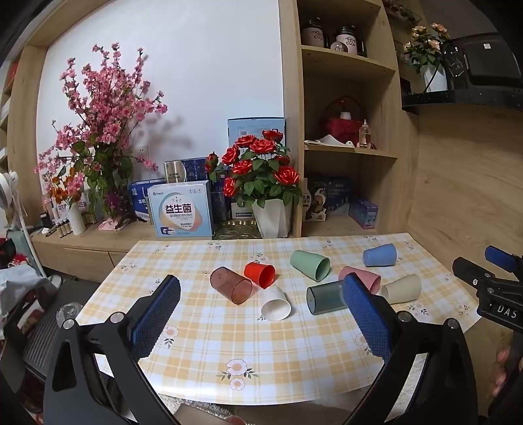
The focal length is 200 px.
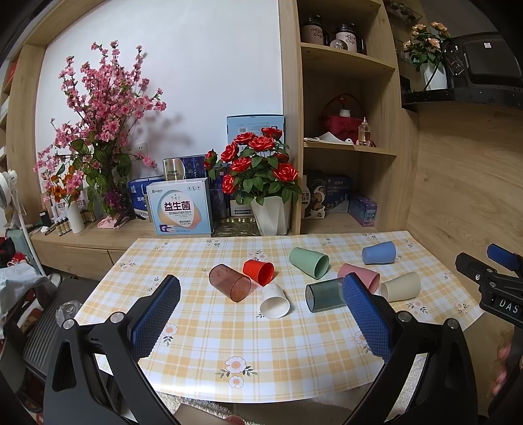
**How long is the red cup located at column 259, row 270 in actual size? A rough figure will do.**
~89 mm

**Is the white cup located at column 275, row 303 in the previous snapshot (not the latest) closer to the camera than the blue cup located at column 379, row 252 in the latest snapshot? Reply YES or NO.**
YES

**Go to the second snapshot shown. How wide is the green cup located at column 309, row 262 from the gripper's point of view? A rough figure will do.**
~67 mm

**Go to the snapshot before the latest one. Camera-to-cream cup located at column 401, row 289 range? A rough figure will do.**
~385 mm

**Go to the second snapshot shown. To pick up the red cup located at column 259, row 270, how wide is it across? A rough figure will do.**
~56 mm

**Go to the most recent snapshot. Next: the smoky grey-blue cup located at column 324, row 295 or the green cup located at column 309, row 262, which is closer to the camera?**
the smoky grey-blue cup

